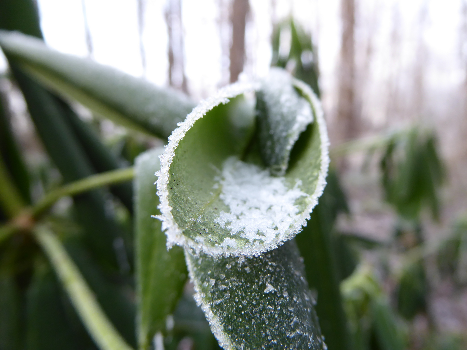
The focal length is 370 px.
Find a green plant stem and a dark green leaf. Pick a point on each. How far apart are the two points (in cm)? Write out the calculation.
Green plant stem: at (83, 187), depth ~ 7.0 cm
Dark green leaf: at (70, 165), depth ~ 8.3 cm
Gap across the image ~ 0.9 cm
Depth gap = 8.3 - 7.0 = 1.3 cm
Straight-line distance = sqrt(gap across the image**2 + depth gap**2) = sqrt(0.9**2 + 1.3**2) = 1.6 cm
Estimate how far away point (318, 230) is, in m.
0.054
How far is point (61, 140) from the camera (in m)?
0.082
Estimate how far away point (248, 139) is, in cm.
3.9
